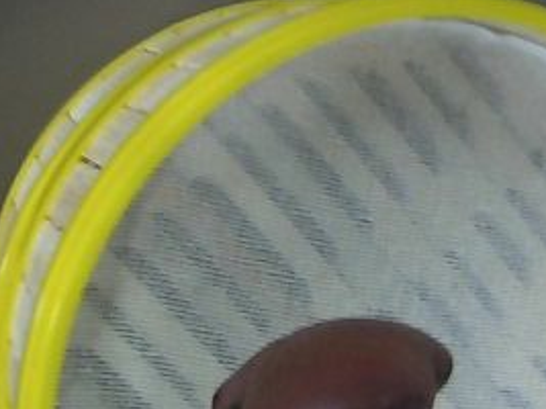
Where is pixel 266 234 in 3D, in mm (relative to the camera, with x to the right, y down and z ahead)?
(-2, 8, 271)

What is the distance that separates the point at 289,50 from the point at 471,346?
12.3 centimetres

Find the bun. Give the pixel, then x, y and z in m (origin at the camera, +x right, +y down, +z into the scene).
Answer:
(332,405), at (0.009, 0.029, 0.142)

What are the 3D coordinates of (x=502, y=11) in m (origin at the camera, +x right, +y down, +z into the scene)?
(0.063, -0.053, 0.259)

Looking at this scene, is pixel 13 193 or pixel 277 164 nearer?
pixel 277 164

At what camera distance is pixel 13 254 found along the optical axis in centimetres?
27.1

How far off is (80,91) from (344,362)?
0.21 m

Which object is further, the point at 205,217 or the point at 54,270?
the point at 205,217

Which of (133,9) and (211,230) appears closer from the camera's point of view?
(211,230)

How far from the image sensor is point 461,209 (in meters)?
0.29

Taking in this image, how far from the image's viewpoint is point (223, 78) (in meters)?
0.23

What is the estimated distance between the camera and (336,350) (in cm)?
15.2

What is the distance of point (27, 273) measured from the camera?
25.2 cm

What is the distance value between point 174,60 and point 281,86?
0.100 feet

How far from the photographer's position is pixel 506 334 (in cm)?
30.5

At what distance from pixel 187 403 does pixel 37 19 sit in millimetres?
145

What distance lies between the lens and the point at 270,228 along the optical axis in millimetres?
271

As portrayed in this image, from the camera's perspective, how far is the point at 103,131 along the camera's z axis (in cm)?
25.2
